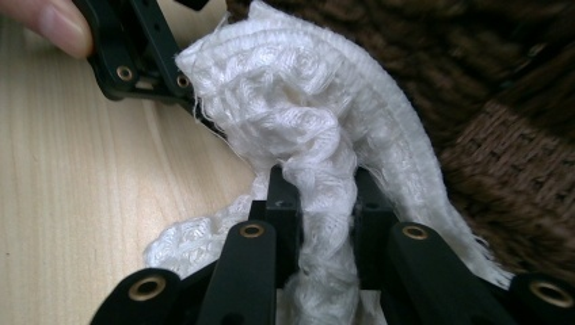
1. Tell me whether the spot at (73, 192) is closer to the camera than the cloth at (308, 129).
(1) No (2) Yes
1
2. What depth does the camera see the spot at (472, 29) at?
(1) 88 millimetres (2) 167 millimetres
1
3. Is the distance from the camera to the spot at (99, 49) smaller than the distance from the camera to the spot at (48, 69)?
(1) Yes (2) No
1
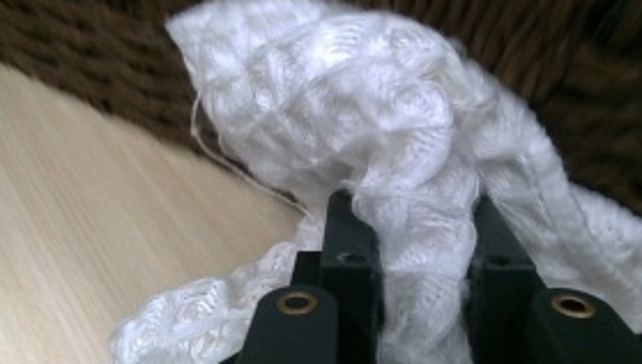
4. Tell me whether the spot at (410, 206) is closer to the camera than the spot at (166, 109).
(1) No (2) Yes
2
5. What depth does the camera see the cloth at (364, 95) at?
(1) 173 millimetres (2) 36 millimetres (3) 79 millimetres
3
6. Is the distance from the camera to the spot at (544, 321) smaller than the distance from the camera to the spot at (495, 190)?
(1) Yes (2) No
1
